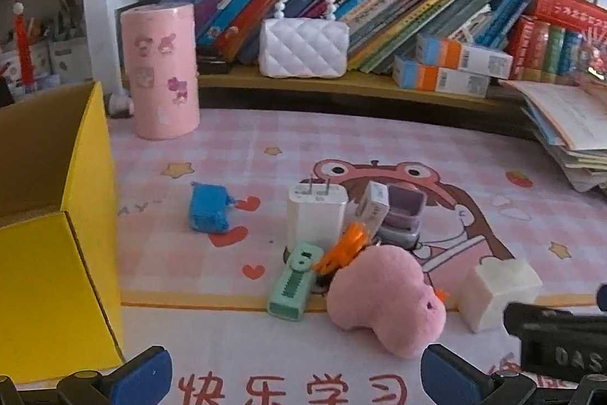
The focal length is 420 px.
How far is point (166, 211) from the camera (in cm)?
36.5
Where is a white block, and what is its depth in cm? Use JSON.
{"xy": [495, 284], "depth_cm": 25.6}
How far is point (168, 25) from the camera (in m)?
0.394
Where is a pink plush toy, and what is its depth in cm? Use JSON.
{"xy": [381, 291], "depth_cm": 24.5}
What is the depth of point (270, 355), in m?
0.254
